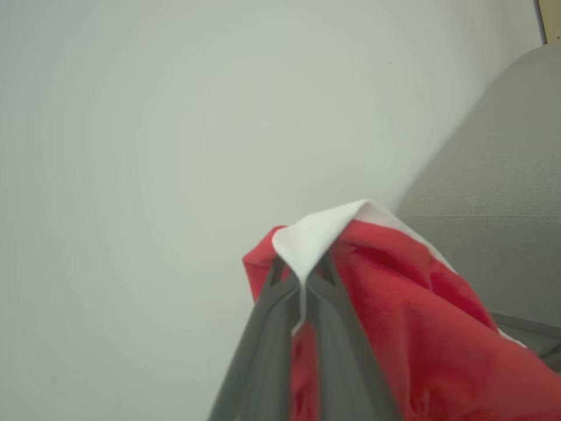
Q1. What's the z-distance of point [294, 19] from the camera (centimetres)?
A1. 51.8 cm.

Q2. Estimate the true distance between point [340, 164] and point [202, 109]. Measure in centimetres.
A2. ~29.7 cm

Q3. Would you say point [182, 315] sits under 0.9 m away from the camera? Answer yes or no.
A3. Yes.

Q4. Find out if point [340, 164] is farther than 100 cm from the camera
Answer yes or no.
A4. No.

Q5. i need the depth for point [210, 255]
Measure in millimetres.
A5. The depth is 464 mm.

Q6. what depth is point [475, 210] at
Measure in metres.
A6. 0.465 m.

